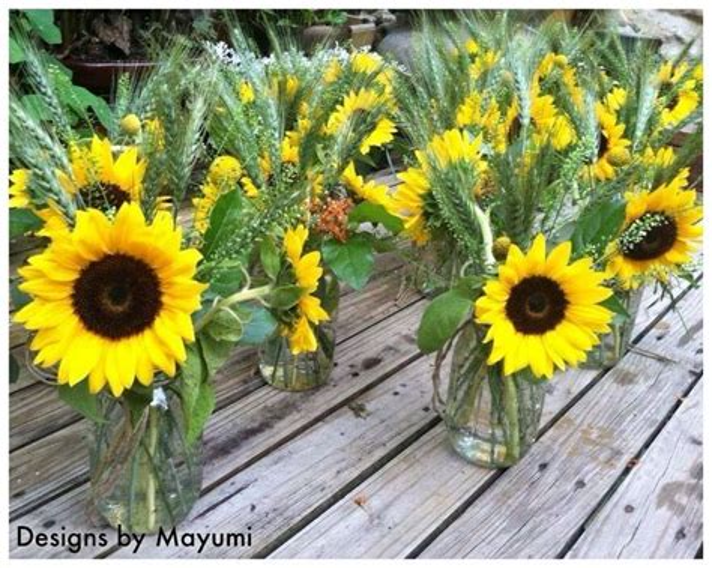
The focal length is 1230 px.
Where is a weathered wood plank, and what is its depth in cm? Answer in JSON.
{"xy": [419, 487], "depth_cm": 121.6}
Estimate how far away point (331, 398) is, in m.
1.342
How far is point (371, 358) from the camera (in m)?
1.439
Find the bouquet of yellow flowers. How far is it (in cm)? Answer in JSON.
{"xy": [534, 212], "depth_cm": 109.0}
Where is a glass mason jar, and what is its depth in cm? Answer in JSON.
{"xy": [143, 462], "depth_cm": 109.6}
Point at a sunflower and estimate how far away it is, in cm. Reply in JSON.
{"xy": [111, 299], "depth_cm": 94.9}
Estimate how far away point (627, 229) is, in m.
1.139
